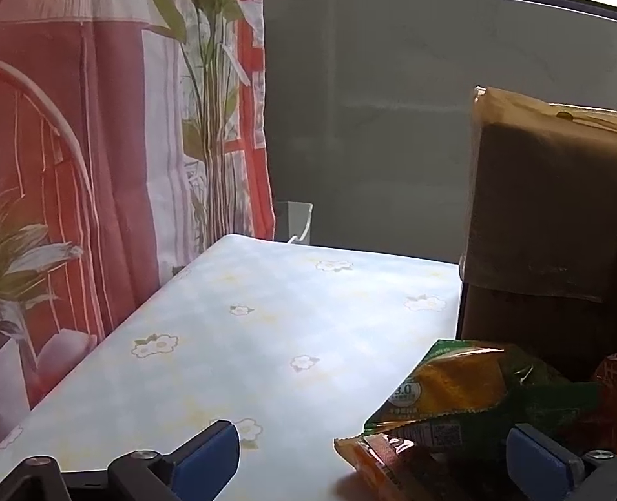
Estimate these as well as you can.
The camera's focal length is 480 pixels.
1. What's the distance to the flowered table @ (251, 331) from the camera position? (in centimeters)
45.6 cm
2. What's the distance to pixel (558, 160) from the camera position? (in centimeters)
26.5 cm
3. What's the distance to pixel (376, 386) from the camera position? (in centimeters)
37.5 cm
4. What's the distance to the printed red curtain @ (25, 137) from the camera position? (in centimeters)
36.5 cm
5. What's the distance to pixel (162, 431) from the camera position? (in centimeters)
33.1 cm
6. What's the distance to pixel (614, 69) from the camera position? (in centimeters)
130.4 cm
